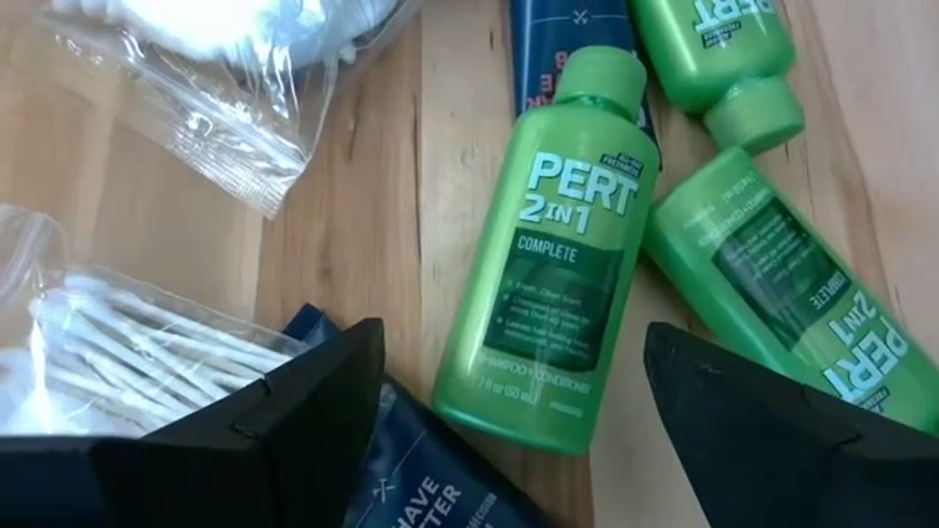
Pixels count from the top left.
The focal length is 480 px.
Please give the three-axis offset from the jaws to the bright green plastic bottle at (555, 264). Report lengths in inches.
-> 0.3in right / 0.8in up / 0.1in forward
